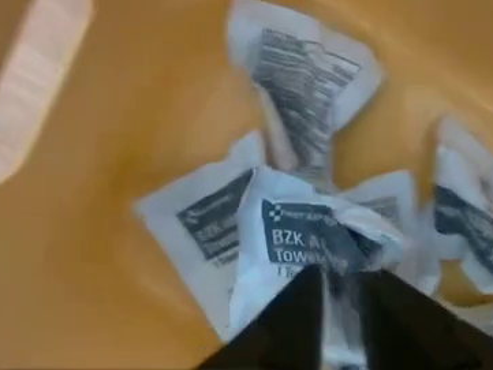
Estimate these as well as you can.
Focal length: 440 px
Hey, is the white printed towelette packet seen at 314,235 within 2 inches of your fingertips right now? (Y/N)
Y.
